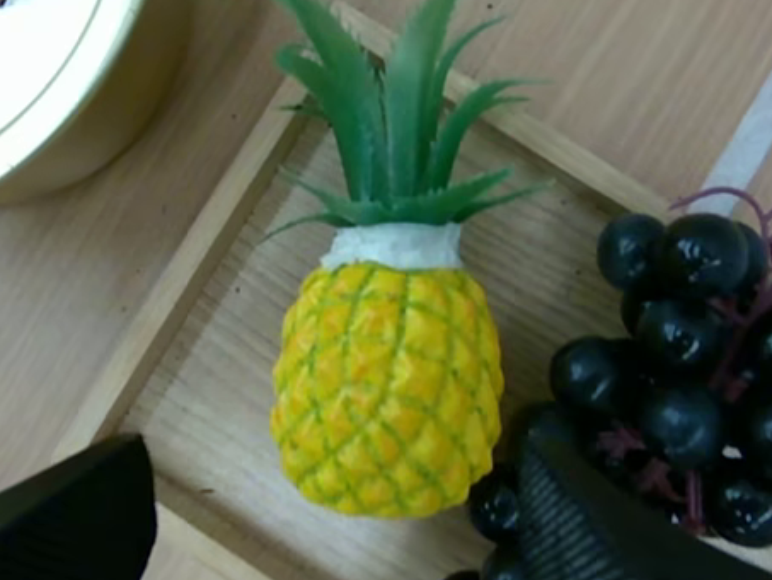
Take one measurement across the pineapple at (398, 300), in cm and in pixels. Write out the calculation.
Physical size ≈ 11.3 cm
Edges: (398, 36), (398, 516)
Apparent size = 516 − 36 = 480 px
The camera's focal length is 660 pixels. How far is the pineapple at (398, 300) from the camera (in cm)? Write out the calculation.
Distance from the camera = focal length × physical size ÷ apparent size = 660 × 11.3 ÷ 480 = 15.5 cm
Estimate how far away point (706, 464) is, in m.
0.155
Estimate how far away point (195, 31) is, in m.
0.218
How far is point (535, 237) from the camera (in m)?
0.202
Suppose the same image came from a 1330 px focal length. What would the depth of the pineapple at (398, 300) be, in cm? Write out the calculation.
Distance from the camera = focal length × physical size ÷ apparent size = 1330 × 11.3 ÷ 480 = 31.3 cm
